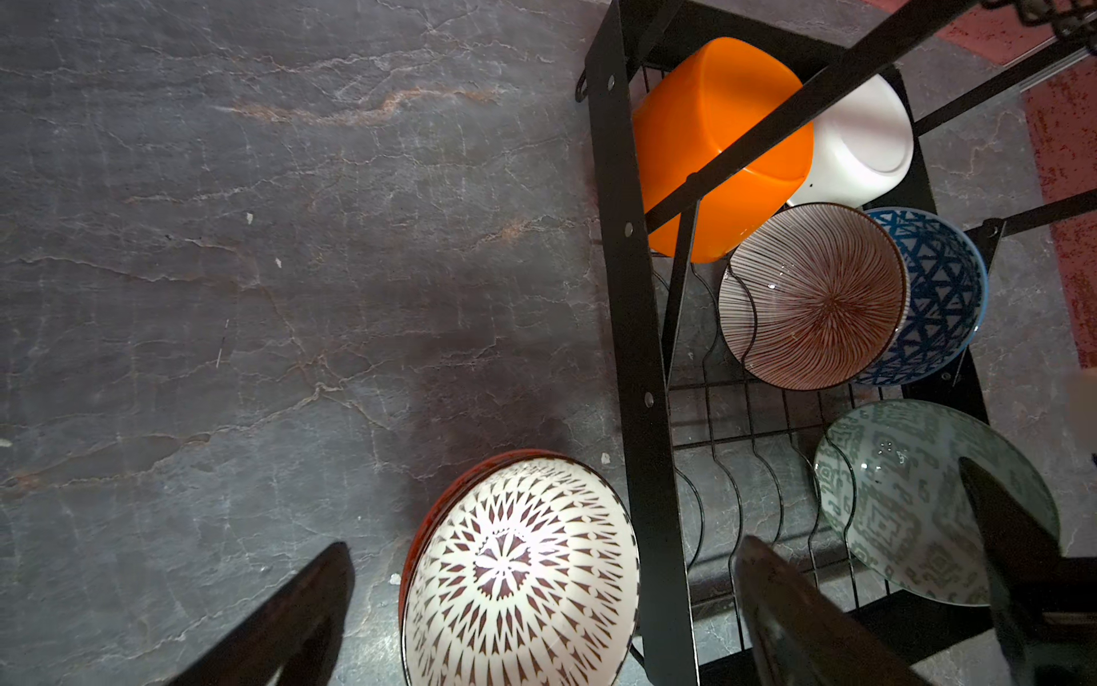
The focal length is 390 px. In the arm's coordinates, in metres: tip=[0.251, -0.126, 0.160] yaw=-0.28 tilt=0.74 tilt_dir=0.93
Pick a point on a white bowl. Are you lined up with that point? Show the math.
White bowl: pixel (855, 147)
Where the gripper would land if lowered straight down: (480, 494)
Gap right in the image: about 0.259 m
Gap up in the image: about 0.216 m
Image right, in the arm's axes = (cos(yaw), sin(yaw)) = (cos(-0.28), sin(-0.28)) = (0.961, -0.276)
Image up, in the arm's axes = (-sin(yaw), cos(yaw)) = (0.276, 0.961)
Move = gap right * image right + gap up * image up = 0.259 * (0.961, -0.276) + 0.216 * (0.276, 0.961) = (0.309, 0.136) m
Goal = tip + move = (0.251, -0.126) + (0.309, 0.136) = (0.560, 0.010) m
Length of the move = sqrt(0.309^2 + 0.136^2) = 0.338 m
Lined up (within 0.02 m)? 0.338 >= 0.02, so no
